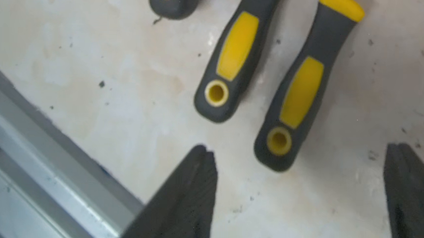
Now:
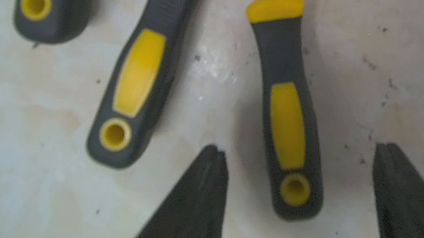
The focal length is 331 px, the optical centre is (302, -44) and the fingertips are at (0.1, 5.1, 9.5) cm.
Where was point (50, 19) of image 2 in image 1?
out of view
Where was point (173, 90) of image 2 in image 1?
[260, 63]
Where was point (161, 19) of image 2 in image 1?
[256, 5]
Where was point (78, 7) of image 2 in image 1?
out of view
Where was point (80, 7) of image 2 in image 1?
out of view
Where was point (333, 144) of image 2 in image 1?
[391, 126]
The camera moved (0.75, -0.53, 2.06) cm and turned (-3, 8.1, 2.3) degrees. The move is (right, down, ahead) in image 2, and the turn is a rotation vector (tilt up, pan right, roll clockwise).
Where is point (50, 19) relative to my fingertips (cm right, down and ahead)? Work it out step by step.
Same point in image 1: out of view, so can't triangulate
Estimated depth ~ 8.6 cm
Right of the camera = (x - centre x) * depth / focal length = (50 - 302) * 8.6 / 331 = -6.5 cm
Down from the camera = (y - centre y) * depth / focal length = (19 - (-44)) * 8.6 / 331 = 1.6 cm
From the fingertips = (right, down, depth) - fingertips = (-6.5, 1.6, 8.6) - (0.1, 5.1, 9.5) = (-6.6, -3.5, -0.9) cm
Would the fingertips close on that exact spot? no
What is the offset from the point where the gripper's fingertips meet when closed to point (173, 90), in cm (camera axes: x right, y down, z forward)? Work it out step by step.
Same point in image 1: (260, 63)
Lens distortion: small
With the camera's turn undone = (260, 63) rotated by (3, -8.1, -2.3) degrees = (216, 49)
Parallax in x = 216 - 173 = 43 px
Pixels from centre = 216 - 302 = -86 px
Depth = (focal length * move right - pixels from centre * move ahead) / parallax = (331 * 0.75 - (-86) * 2.06) / 43 = (248.25 - (-177.16)) / 43 = 425.41 / 43 = 9.9 cm
Right of the camera ~ -3.9 cm
Down from the camera ~ 3.7 cm
From the fingertips = (right, down, depth) - fingertips = (-3.9, 3.7, 9.9) - (0.1, 5.1, 9.5) = (-4.0, -1.4, 0.4) cm
Would the fingertips close on that exact spot? maybe
